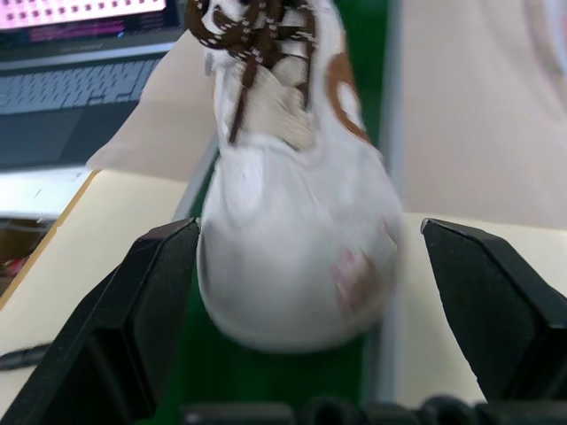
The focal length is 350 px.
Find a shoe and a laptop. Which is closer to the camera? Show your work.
Shoe: pixel (302, 212), depth: about 9.5 cm
Laptop: pixel (80, 59), depth: about 49.3 cm
Compare the depths: 9.5 < 49.3
Closer to the camera: shoe
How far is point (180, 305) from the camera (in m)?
0.08
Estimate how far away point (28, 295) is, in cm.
19.9
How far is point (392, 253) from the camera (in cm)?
10.1
